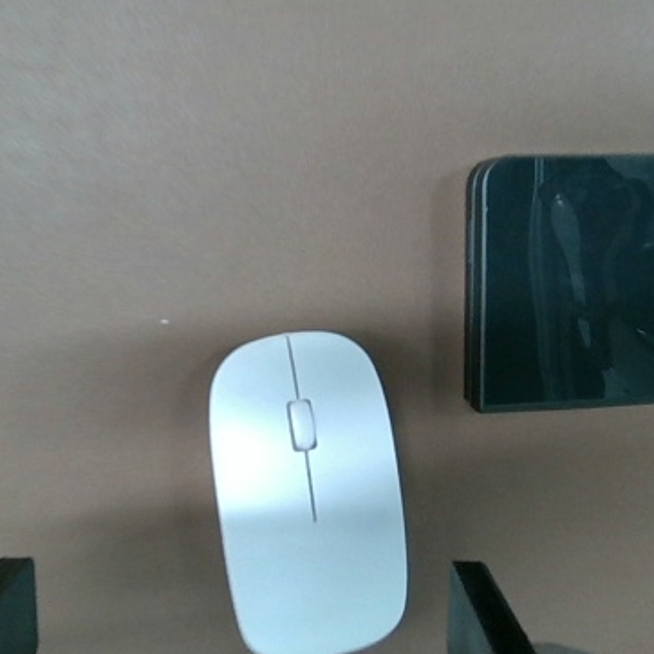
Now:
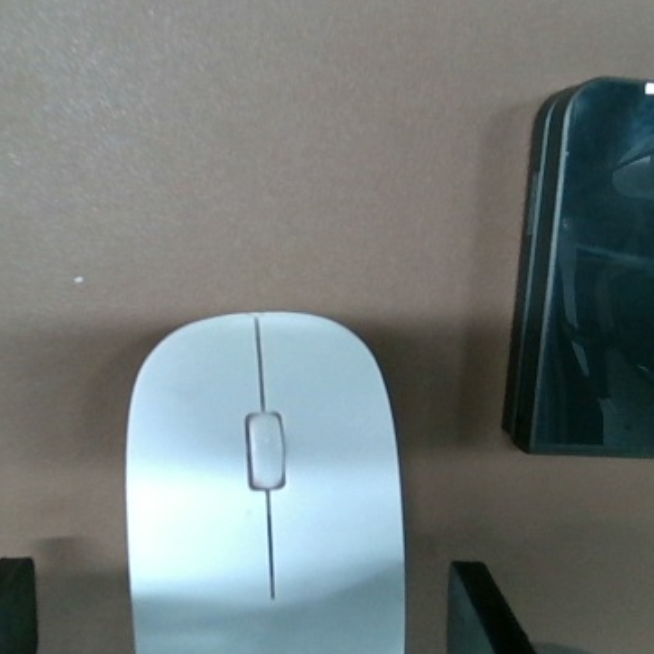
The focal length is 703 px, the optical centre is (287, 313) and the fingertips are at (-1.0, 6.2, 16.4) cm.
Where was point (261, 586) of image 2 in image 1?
[306, 512]
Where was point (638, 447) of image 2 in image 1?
[557, 402]
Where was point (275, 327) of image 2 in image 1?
[301, 343]
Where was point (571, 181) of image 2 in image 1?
[491, 227]
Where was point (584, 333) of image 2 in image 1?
[511, 330]
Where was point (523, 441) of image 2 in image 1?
[476, 405]
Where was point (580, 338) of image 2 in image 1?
[509, 333]
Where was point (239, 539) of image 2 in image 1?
[290, 482]
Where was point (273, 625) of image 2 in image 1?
[318, 537]
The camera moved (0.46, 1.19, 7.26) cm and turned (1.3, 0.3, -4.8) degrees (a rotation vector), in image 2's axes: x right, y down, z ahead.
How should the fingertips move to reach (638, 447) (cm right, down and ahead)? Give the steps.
Same point in image 1: (557, 402)
Lens distortion: small
Corrected for the turn = (557, 402) rotated by (-1.3, -0.3, 4.8) degrees = (545, 440)
Disparity in x = 545 − 638 = -93 px
Pixels from centre = 545 − 287 = 258 px
Depth = (focal length × move right − pixels from centre × move ahead) / disparity = (703 × 0.46 − 258 × 7.26) / (-93) = (323.38 − 1873.08) / (-93) = -1549.7 / (-93) = 16.7 cm
Right of the camera = (x − centre x) × depth / focal length = (638 − 287) × 16.7 / 703 = 8.3 cm
Down from the camera = (y − centre y) × depth / focal length = (447 − 313) × 16.7 / 703 = 3.2 cm
From the fingertips = (right, down, depth) − fingertips = (8.3, 3.2, 16.7) − (-1.0, 6.2, 16.4) = (9.3, -3.0, 0.3) cm
Would the fingertips close on that exact spot? no
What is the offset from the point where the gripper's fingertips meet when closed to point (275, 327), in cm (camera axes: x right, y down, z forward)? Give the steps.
Same point in image 1: (301, 343)
Lens distortion: small
Corrected for the turn = (301, 343) rotated by (-1.3, -0.3, 4.8) degrees = (294, 360)
Disparity in y = 360 − 327 = 33 px
Pixels from centre = 360 − 313 = 47 px
Depth = (focal length × move down − pixels from centre × move ahead) / disparity = (703 × 1.19 − 47 × 7.26) / 33 = (836.57 − 341.22) / 33 = 495.35 / 33 = 15.0 cm
Right of the camera = (x − centre x) × depth / focal length = (275 − 287) × 15.0 / 703 = -0.3 cm
Down from the camera = (y − centre y) × depth / focal length = (327 − 313) × 15.0 / 703 = 0.3 cm
From the fingertips = (right, down, depth) − fingertips = (-0.3, 0.3, 15.0) − (-1.0, 6.2, 16.4) = (0.7, -5.9, -1.4) cm
Would the fingertips close on that exact spot? no
